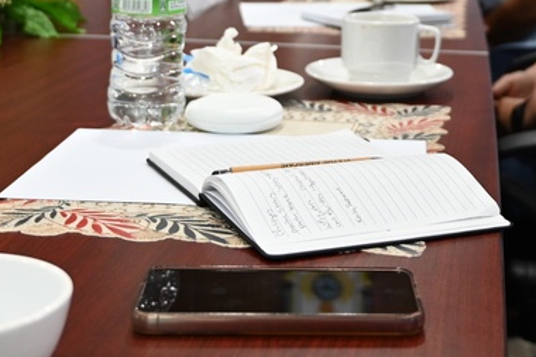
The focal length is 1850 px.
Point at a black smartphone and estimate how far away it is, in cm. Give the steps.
Pixel: (278, 301)
Edge pixels: (137, 301), (422, 306)
Span in pixels = sqrt((422 - 137)**2 + (306 - 301)**2) = 285 px
Real span ~ 17.0 cm
Distance = focal length * real span / span in pixels = 1850 * 17.0 / 285 = 110.4 cm
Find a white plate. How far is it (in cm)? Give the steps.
Pixel: (377, 88)
Edge pixels: (306, 72), (452, 76)
Span in pixels = sqrt((452 - 306)**2 + (76 - 72)**2) = 146 px
Real span ~ 13.4 cm
Distance = focal length * real span / span in pixels = 1850 * 13.4 / 146 = 169.8 cm
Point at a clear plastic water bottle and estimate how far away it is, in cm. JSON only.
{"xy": [148, 6], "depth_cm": 155.2}
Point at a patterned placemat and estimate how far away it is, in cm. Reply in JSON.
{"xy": [209, 219], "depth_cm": 127.0}
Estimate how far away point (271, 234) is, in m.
1.211
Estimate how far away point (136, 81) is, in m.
1.592
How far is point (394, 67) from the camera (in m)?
1.706
